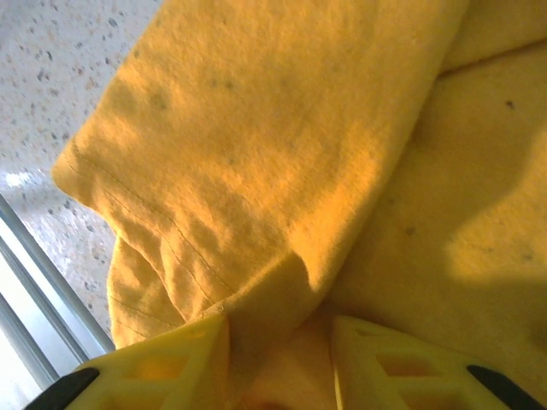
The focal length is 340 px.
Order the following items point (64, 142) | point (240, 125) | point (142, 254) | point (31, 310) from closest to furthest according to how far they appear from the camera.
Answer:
1. point (240, 125)
2. point (142, 254)
3. point (64, 142)
4. point (31, 310)

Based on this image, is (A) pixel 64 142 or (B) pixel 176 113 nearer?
(B) pixel 176 113

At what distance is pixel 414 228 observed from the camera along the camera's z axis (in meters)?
0.08

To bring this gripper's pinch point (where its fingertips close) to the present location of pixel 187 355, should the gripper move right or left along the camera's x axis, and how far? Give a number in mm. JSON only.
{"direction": "left", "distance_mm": 19}

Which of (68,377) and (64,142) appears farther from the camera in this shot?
(64,142)

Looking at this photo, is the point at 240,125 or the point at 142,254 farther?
the point at 142,254

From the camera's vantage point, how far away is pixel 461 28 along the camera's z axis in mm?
68

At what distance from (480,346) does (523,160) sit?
0.04 meters

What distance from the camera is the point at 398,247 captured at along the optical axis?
8.2 centimetres

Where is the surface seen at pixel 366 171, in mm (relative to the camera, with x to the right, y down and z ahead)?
(20, -8, 74)

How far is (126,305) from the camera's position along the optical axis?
12.3 cm

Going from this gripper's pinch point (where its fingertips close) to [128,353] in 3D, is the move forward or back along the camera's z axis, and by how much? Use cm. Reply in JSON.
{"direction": "back", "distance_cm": 2.4}

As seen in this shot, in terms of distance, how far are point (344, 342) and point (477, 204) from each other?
0.04 m

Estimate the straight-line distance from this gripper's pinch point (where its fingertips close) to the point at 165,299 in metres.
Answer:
0.05

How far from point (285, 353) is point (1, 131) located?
0.17 metres

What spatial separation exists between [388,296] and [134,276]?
0.09 m

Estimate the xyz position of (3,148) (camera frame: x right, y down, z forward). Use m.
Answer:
(-0.134, -0.030, 0.164)

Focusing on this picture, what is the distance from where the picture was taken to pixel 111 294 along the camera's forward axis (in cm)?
12.6

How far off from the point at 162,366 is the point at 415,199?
6.9 centimetres

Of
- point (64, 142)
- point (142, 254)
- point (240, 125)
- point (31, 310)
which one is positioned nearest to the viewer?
point (240, 125)

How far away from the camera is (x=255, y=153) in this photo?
8.7 cm

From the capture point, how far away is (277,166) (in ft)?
0.28

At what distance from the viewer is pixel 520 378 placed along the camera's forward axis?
0.252 feet

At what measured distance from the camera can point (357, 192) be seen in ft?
0.25

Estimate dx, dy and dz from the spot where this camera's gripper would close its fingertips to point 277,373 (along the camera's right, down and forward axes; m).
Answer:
(-0.001, 0.015, 0.008)

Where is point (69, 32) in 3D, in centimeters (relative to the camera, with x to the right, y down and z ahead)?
(-8.4, -7.2, 13.6)

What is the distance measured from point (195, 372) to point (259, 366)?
0.134 ft
